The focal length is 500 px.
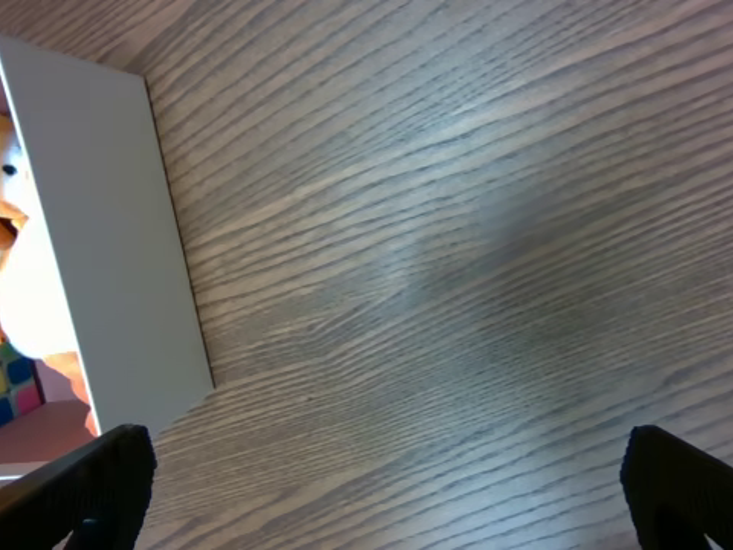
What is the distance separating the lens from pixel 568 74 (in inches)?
9.18

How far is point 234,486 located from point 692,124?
0.330 meters

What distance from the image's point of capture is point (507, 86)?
240mm

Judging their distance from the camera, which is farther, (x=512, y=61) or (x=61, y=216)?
(x=512, y=61)

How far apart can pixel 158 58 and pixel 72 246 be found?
0.128 m

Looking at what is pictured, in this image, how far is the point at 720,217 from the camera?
229mm

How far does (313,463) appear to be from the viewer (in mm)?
305

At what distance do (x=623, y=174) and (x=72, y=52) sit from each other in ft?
1.028

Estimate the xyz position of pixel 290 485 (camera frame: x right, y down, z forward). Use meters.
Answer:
(-0.047, 0.132, 0.312)

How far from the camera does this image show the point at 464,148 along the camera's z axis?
25.1 cm

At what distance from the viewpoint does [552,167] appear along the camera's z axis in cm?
24.3

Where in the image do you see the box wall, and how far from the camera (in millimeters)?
(110, 229), 238 millimeters

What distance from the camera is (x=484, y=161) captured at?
9.82 inches

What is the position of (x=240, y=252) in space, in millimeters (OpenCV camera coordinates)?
(-73, -13, 290)

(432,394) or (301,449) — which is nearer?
(432,394)

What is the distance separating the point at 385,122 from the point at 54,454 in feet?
0.809

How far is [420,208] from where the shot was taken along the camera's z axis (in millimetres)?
261
